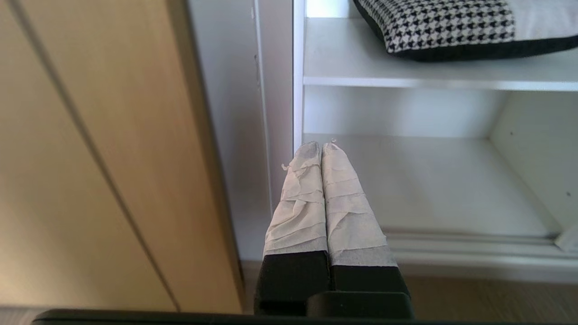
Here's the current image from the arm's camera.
Q1. What's the camera-distance offset of the spot at (x=442, y=258) beyond the spot at (x=449, y=48)? (Unit: cm)
A1. Approximately 19.9 cm

Q2. What's the camera-distance offset of the spot at (x=522, y=172) beyond the spot at (x=555, y=262)? (Unit: cm)
A2. Approximately 16.3 cm

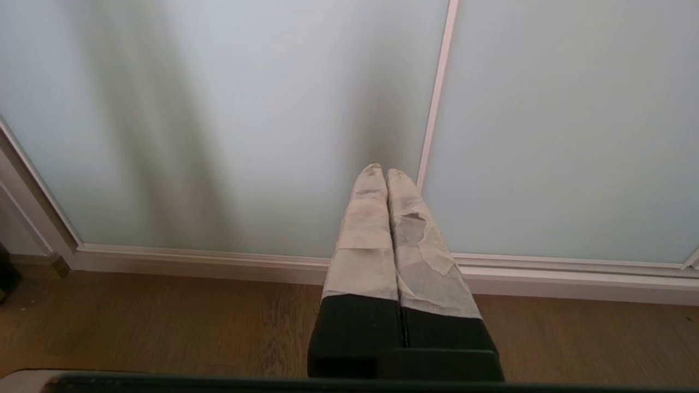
Q3. What's the camera-distance offset of the spot at (x=561, y=316) beyond the spot at (x=537, y=103)? (Unit: cm)
A3. Approximately 24.9 cm

